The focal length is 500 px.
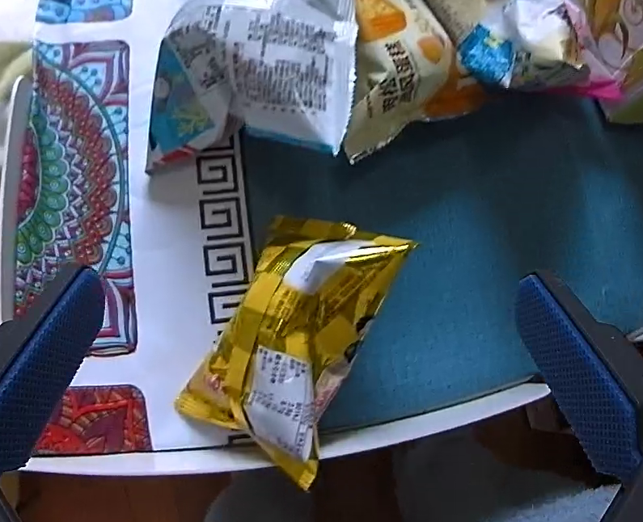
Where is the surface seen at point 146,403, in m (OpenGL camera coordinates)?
(-0.082, -0.073, -0.227)

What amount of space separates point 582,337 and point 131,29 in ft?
0.93

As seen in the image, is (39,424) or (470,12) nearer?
(39,424)

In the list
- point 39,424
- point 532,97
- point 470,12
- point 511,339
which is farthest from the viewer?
point 532,97

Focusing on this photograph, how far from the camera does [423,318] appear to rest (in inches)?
10.51

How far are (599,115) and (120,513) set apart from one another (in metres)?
0.96

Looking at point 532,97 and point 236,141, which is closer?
point 236,141

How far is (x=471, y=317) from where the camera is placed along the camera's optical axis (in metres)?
0.27

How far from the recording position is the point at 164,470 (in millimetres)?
202

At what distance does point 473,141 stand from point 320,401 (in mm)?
188

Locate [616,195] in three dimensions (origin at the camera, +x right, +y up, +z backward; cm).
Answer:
(21.4, 3.6, -31.6)

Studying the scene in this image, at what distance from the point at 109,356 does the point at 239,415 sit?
0.244 ft

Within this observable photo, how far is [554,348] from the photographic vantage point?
96 millimetres

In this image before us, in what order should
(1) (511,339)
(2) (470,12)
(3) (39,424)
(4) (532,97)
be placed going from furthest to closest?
(4) (532,97) → (1) (511,339) → (2) (470,12) → (3) (39,424)

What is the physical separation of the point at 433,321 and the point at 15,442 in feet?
0.74

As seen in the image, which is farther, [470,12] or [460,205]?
[460,205]

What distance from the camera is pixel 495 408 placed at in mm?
247

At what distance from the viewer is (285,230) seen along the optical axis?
0.24 metres

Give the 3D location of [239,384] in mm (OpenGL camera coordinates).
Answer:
(-33, -53, -203)

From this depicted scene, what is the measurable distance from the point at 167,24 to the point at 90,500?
881mm

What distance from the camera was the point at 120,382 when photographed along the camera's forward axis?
22.6 centimetres

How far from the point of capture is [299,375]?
0.19 meters

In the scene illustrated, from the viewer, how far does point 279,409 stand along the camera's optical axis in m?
0.19
